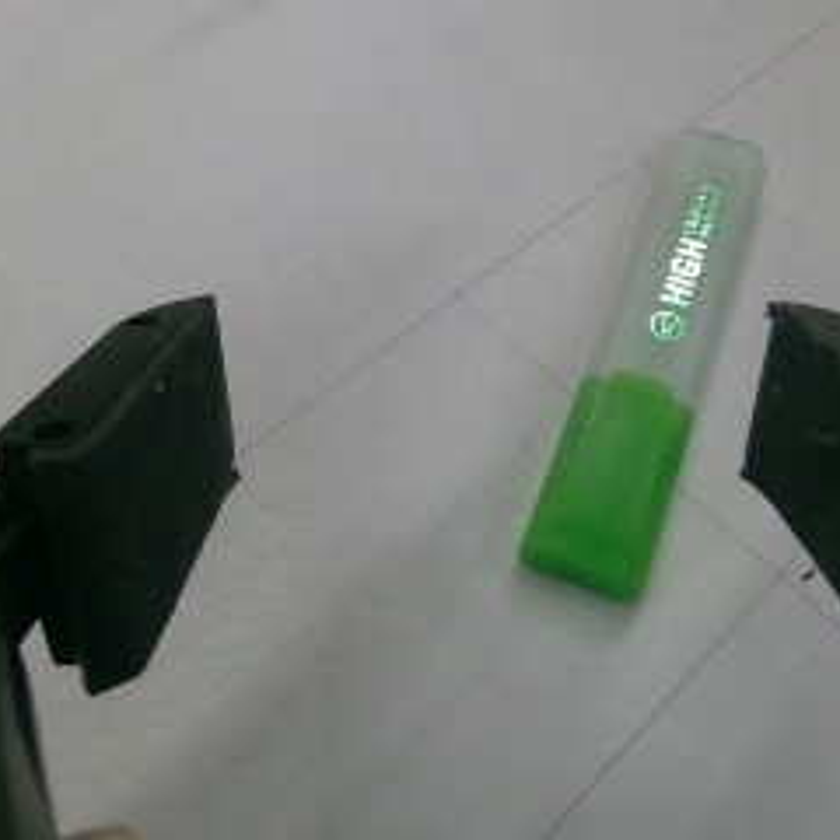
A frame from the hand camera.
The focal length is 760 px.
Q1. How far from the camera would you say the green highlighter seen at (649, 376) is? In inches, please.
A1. About 6.2 inches.

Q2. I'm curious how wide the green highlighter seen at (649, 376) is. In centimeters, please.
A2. Something like 2.4 centimeters.

